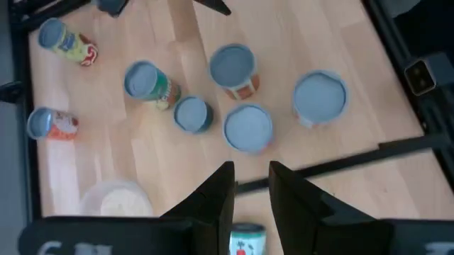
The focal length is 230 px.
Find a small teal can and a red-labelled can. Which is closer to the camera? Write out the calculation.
Small teal can: at (193, 112), depth: about 39.8 cm
Red-labelled can: at (52, 124), depth: about 44.1 cm
Comparison: 39.8 < 44.1
Closer: small teal can
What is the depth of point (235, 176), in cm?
34.5
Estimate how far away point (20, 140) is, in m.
0.505
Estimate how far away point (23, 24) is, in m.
0.563
